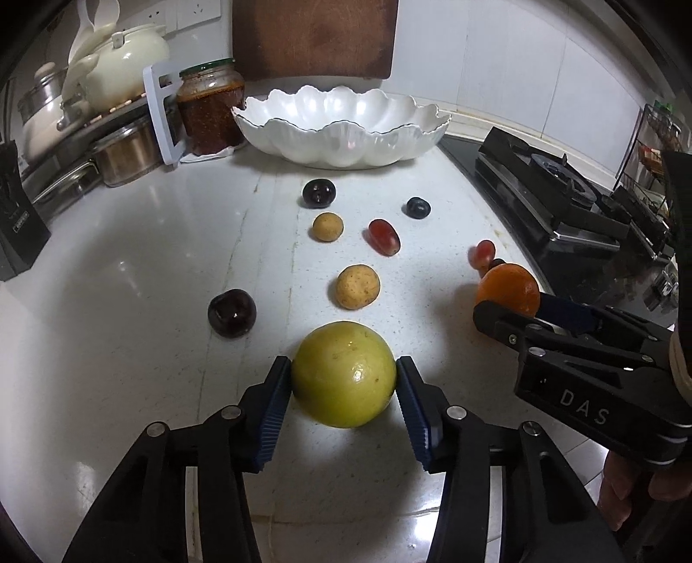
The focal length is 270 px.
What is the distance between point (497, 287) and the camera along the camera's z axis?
136 millimetres

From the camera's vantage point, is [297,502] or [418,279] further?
[418,279]

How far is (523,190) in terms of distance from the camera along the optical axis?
0.833 ft

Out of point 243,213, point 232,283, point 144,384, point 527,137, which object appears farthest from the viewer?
point 527,137

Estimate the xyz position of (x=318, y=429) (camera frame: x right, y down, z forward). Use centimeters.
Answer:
(-1.2, 6.6, 11.8)

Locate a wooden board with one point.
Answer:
[313, 37]

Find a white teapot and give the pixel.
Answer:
(126,59)

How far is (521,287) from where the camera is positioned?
12.9cm

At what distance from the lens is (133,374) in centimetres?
12.5

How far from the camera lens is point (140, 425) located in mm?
107

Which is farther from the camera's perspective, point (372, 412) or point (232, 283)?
point (232, 283)

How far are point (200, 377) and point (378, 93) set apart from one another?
47.2 centimetres

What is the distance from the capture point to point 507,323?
11.2 centimetres

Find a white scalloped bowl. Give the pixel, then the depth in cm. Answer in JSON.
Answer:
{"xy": [341, 143], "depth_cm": 21.4}

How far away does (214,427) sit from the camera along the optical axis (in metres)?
0.066

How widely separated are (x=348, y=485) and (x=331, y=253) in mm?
151

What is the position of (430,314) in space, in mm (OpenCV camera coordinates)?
(55, 13, 162)

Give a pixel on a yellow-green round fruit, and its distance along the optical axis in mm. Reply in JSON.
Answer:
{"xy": [343, 374], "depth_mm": 94}

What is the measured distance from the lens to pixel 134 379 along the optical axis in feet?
0.403

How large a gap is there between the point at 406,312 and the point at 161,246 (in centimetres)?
21.3

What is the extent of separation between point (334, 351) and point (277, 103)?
0.404 m
